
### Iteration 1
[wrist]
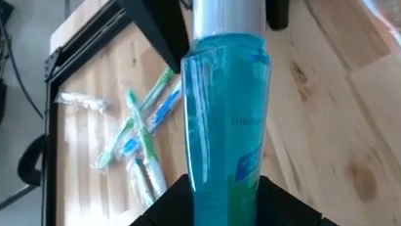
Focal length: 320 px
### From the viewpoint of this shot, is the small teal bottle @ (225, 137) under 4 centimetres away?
no

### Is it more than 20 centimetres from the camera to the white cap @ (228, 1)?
no


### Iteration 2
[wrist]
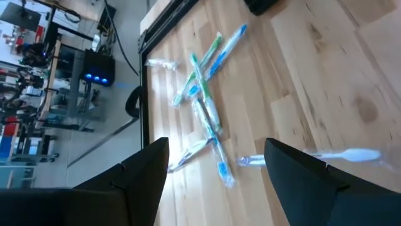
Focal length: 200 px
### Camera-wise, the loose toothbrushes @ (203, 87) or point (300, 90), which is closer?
point (300, 90)

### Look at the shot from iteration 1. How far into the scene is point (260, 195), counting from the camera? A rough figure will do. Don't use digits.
nine centimetres

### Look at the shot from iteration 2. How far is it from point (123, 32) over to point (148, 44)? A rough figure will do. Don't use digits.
three hundred thirty centimetres

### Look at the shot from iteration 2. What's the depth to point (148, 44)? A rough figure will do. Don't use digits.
sixty-five centimetres

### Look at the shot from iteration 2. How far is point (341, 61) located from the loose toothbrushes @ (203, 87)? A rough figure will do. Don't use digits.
twenty-four centimetres

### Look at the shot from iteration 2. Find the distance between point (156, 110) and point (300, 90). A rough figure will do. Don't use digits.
thirty-nine centimetres

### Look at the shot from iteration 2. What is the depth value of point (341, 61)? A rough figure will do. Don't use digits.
twenty-six centimetres

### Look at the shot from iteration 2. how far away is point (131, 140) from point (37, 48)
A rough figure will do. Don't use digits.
two hundred thirty-five centimetres

